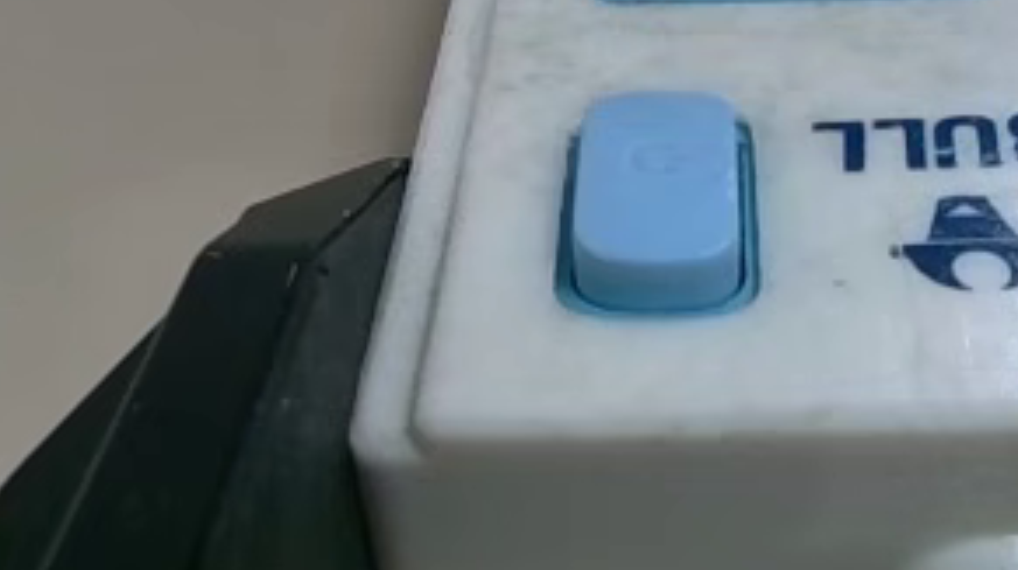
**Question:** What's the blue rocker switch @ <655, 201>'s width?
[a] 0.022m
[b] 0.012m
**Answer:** [b] 0.012m

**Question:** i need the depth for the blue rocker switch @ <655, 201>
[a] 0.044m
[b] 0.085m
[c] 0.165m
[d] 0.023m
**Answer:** [b] 0.085m

